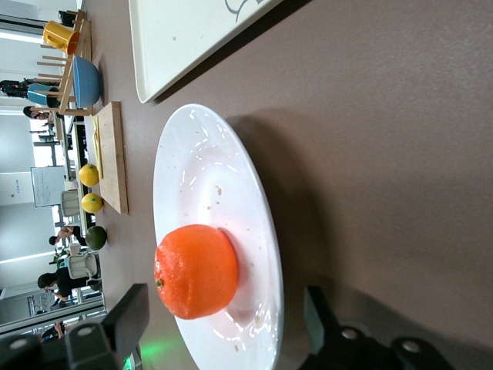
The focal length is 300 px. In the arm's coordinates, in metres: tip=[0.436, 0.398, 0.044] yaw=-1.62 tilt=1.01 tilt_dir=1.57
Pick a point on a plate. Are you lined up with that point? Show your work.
Plate: at (208, 184)
Going straight down, the gripper lands at: (298, 272)
Gap right in the picture ≈ -0.117 m
Gap up in the picture ≈ 0.042 m
Picture right, in the arm's axes = (cos(yaw), sin(yaw)) = (cos(-1.62), sin(-1.62)) = (-0.049, -0.999)
Picture up, in the arm's axes = (-sin(yaw), cos(yaw)) = (0.999, -0.049)
Move = gap right × picture right + gap up × picture up = -0.117 × (-0.049, -0.999) + 0.042 × (0.999, -0.049) = (0.048, 0.115) m
New position = tip + move = (0.436, 0.398) + (0.048, 0.115) = (0.484, 0.513) m
Length of the move = √(0.048² + 0.115²) = 0.125 m
Lined up (within 0.02 m)? 0.125 ≥ 0.02, so no
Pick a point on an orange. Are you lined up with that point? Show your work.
Orange: at (196, 266)
Going straight down, the gripper lands at: (298, 272)
Gap right in the picture ≈ -0.062 m
Gap up in the picture ≈ -0.008 m (measured parallel to the ground, though from here the point appears above the landing spot)
Picture right, in the arm's axes = (cos(yaw), sin(yaw)) = (cos(-1.62), sin(-1.62)) = (-0.049, -0.999)
Picture up, in the arm's axes = (-sin(yaw), cos(yaw)) = (0.999, -0.049)
Move = gap right × picture right + gap up × picture up = -0.062 × (-0.049, -0.999) + (-0.008) × (0.999, -0.049) = (-0.005, 0.062) m
New position = tip + move = (0.436, 0.398) + (-0.005, 0.062) = (0.431, 0.460) m
Length of the move = √((-0.005)² + 0.062²) = 0.062 m
Lined up (within 0.02 m)? 0.062 ≥ 0.02, so no
